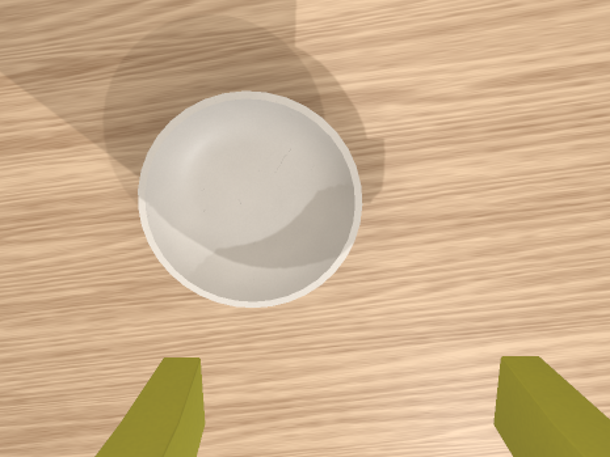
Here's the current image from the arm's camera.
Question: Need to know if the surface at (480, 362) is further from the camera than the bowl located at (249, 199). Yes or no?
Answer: Yes.

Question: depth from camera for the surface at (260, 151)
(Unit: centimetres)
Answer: 20.4 centimetres or so.

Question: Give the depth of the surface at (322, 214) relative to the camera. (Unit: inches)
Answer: Depth: 8.3 inches.

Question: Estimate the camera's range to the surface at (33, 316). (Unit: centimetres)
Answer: I'd estimate 22.9 centimetres.

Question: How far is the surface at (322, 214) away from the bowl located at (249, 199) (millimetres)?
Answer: They're about 33 millimetres apart.

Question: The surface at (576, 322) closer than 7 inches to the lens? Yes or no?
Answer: No.

